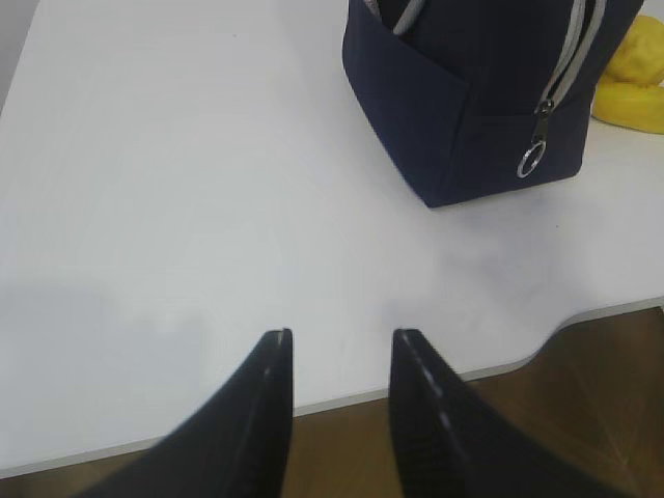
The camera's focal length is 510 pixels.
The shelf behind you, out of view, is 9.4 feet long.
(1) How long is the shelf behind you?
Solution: 9.4 feet
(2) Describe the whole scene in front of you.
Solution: A dark navy bag with a zipper and a ring-shaped pull sits on a white tabletop, with something yellow partly visible behind it at the right edge. Most of the table is empty, and a brown surface shows below its edge. Two dark gripper fingers reach in from the bottom of the view.
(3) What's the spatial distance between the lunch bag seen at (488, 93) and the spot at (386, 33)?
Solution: Approx. 10.2 cm
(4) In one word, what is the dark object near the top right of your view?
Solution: Bag
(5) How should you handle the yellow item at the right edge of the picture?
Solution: Grip it gently to avoid squashing it.
